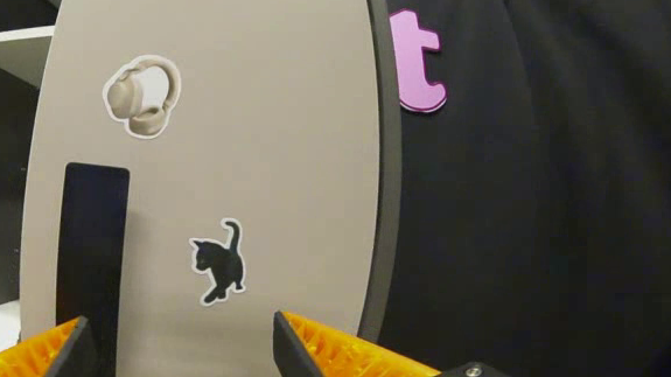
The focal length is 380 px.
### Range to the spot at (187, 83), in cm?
21.5

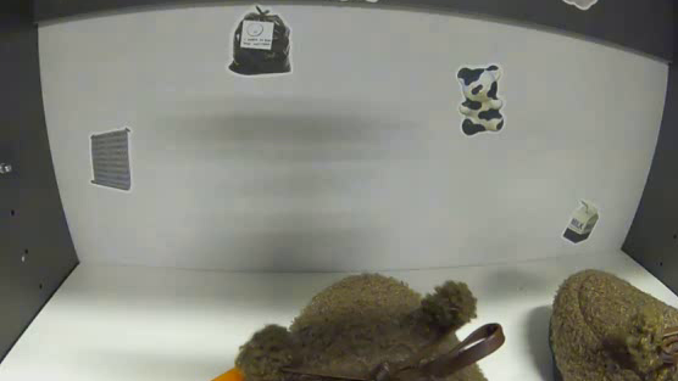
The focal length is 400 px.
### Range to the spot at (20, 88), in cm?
18.5

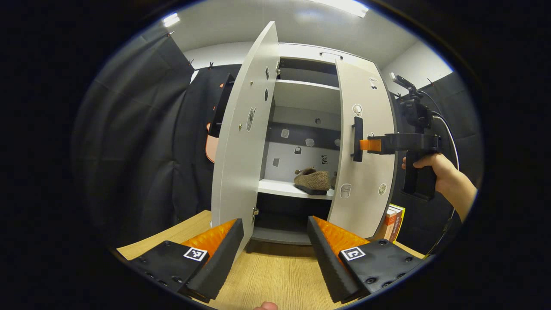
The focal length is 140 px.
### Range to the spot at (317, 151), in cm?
73.3

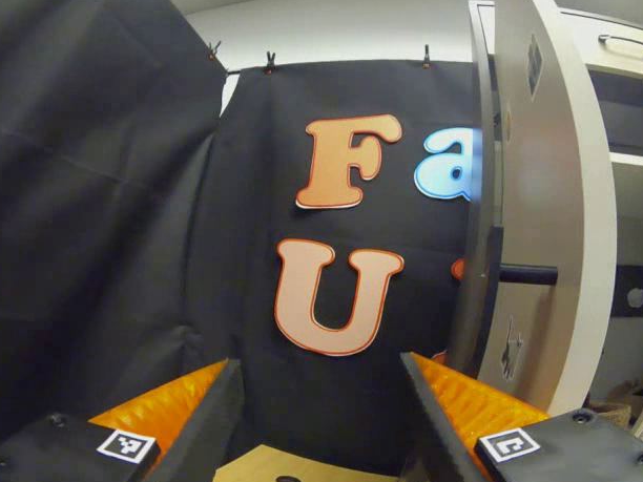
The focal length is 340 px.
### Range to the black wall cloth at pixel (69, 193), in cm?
50.9

